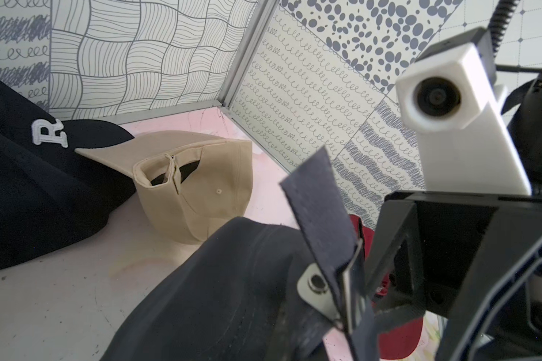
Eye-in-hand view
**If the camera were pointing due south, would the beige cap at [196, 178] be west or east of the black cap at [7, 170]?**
west

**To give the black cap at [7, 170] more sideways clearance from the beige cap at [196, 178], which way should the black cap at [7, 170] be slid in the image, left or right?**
left

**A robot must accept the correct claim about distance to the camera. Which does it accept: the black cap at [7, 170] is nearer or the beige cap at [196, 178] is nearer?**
the black cap is nearer

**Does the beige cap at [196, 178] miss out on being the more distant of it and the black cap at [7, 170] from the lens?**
no

